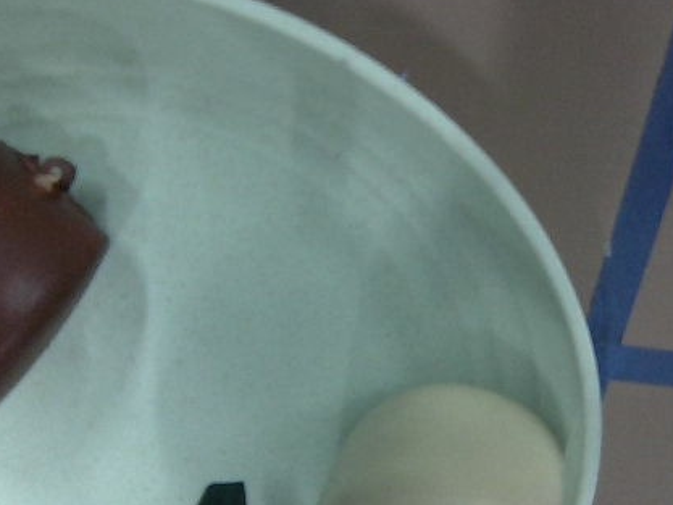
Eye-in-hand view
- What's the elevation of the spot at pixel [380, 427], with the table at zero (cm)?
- 1.8 cm
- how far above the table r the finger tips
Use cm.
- 2.1 cm
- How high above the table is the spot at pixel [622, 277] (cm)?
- 0.0 cm
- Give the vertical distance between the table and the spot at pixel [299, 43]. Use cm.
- 2.4 cm
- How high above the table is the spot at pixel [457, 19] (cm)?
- 0.0 cm
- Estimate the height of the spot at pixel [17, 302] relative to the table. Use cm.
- 3.7 cm
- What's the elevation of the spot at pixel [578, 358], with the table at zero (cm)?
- 2.6 cm
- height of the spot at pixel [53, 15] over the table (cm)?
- 1.8 cm
